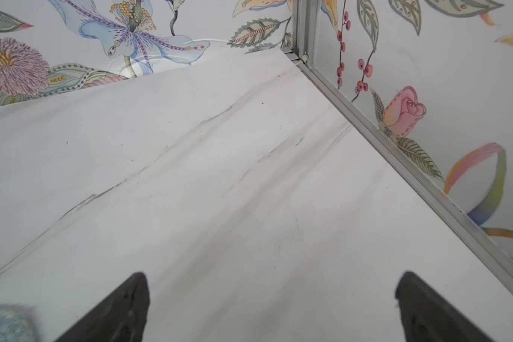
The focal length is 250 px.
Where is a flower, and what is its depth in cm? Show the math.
Pixel: (10, 68)
Opposite edges: (5, 93), (11, 38)
Span in the image = sqrt((11 - 5)**2 + (93 - 38)**2) = 55 px
True span ~ 8.2 cm
Depth = focal length * true span / span in the image = 250 * 8.2 / 55 = 37.3 cm
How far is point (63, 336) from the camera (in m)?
0.064
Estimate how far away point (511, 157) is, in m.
0.218
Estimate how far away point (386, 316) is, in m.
0.169
